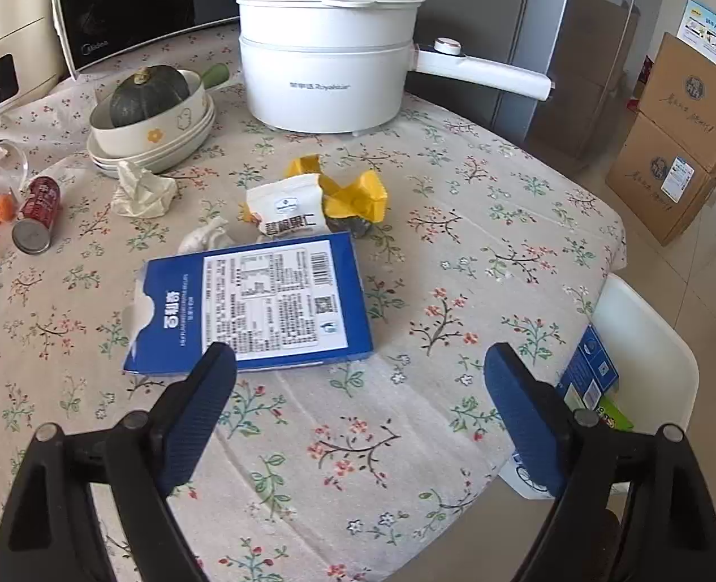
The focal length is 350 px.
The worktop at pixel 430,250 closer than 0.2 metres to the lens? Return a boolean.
false
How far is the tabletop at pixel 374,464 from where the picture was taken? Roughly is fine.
19 centimetres
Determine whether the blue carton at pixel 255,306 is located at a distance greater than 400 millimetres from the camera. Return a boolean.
false
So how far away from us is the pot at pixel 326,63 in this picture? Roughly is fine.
30 centimetres
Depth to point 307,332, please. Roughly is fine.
22 centimetres
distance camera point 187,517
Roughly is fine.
16 centimetres
